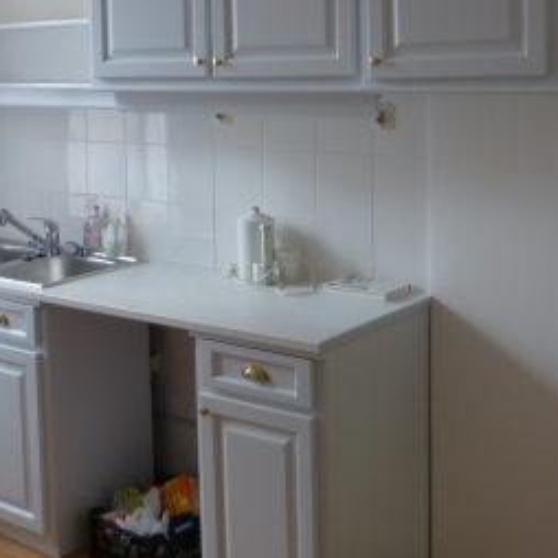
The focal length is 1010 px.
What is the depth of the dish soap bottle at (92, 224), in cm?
381.2
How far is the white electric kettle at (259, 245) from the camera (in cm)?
328.9
